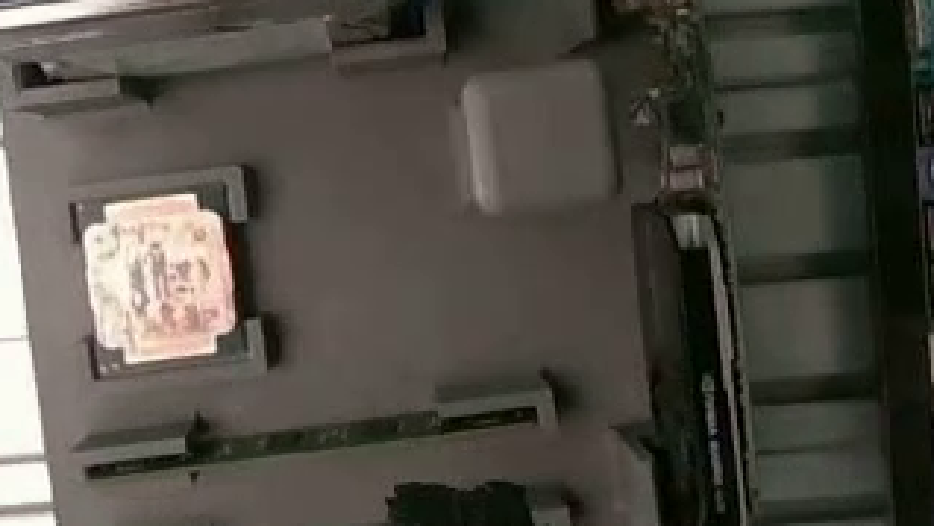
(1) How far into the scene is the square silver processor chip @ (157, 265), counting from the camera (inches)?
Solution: Depth: 13.8 inches.
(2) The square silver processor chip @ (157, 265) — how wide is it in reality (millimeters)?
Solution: Looks like 43 millimeters.
